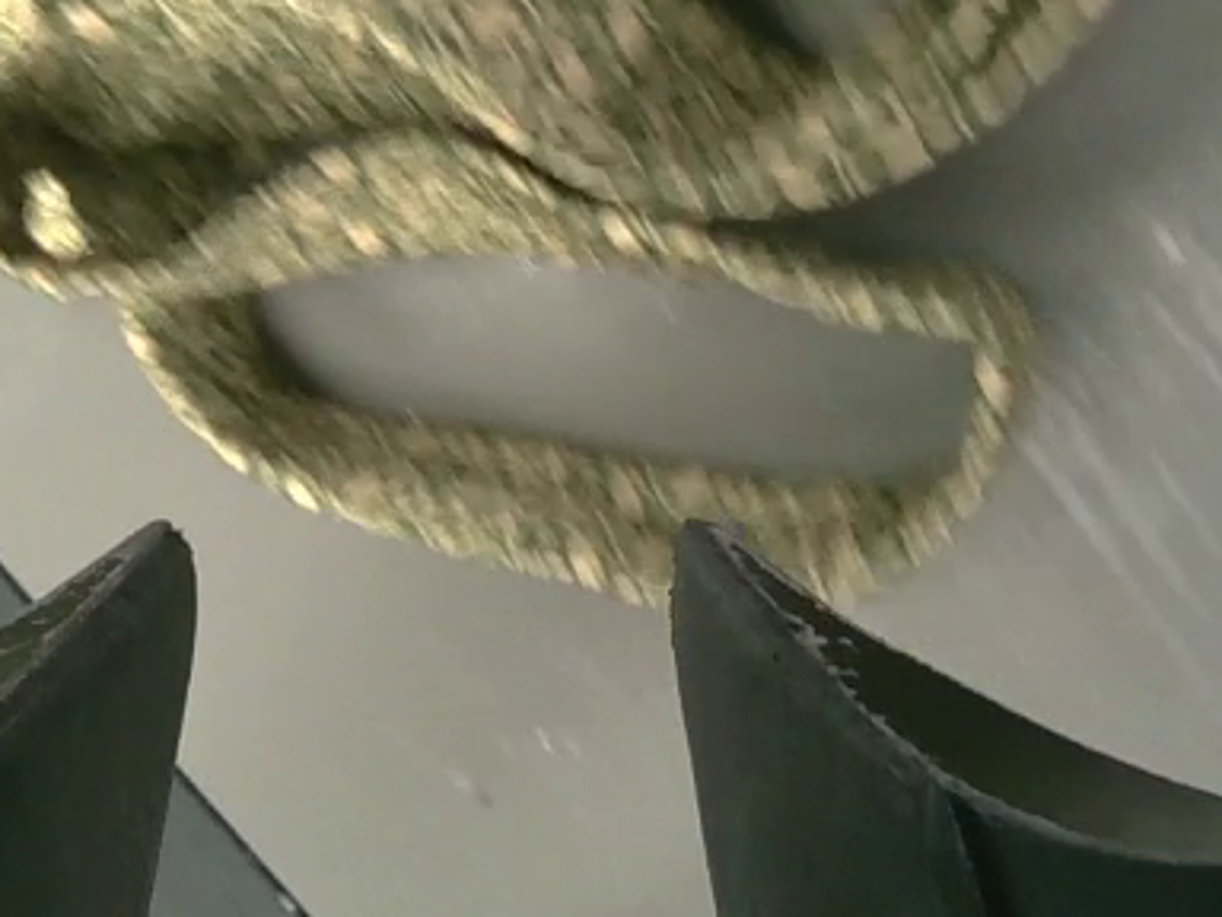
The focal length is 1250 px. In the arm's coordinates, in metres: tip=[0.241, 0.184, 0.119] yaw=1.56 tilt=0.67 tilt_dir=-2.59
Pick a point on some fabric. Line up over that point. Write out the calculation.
Fabric: pixel (326, 17)
Going straight down, the gripper lands at: (659, 323)
Gap right in the picture: about -0.049 m
Gap up in the picture: about 0.057 m
Picture right, in the arm's axes = (cos(yaw), sin(yaw)) = (cos(1.56), sin(1.56)) = (0.011, 1.000)
Picture up, in the arm's axes = (-sin(yaw), cos(yaw)) = (-1.000, 0.011)
Move = gap right * picture right + gap up * picture up = -0.049 * (0.011, 1.000) + 0.057 * (-1.000, 0.011) = (-0.058, -0.048) m
Goal = tip + move = (0.241, 0.184) + (-0.058, -0.048) = (0.183, 0.136) m
Distance to move = sqrt((-0.058)^2 + (-0.048)^2) = 0.075 m
Lined up to begin with (within 0.02 m)? 0.075 >= 0.02, so no
